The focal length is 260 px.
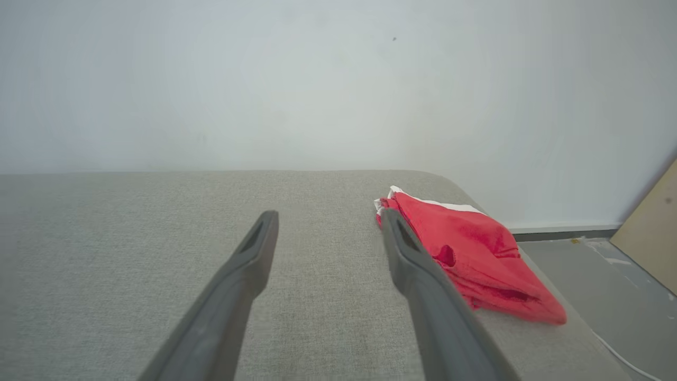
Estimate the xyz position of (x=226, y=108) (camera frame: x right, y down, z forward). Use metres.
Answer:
(-0.228, -0.202, 0.514)

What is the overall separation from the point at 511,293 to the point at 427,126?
0.43 meters

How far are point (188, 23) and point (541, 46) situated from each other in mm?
671

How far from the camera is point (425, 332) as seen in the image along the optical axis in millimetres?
68

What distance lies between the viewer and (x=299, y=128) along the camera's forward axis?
0.55 meters

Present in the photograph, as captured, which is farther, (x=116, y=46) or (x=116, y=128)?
(x=116, y=128)

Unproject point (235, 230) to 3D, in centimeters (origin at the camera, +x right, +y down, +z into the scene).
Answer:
(-12.0, 2.5, 29.7)

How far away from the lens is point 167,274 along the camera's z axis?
0.782 ft

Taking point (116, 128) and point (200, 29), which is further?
point (116, 128)

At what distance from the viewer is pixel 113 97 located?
47.8 centimetres

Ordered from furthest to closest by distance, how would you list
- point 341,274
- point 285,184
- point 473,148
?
point 473,148
point 285,184
point 341,274

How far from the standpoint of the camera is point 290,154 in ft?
1.91

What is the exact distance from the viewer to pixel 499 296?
0.777ft

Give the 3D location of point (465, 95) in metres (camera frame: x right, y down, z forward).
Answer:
(0.268, -0.243, 0.545)

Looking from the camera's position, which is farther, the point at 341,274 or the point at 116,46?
the point at 116,46

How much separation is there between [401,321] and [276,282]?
0.12 meters

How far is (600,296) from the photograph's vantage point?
2.303ft

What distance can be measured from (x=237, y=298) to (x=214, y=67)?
53.4 centimetres

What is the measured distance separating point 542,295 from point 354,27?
49.8cm

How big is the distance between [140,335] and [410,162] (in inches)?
22.72

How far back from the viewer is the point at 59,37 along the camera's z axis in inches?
16.25

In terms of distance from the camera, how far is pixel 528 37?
19.18 inches

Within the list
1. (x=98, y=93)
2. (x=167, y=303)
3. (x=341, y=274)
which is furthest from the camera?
(x=98, y=93)
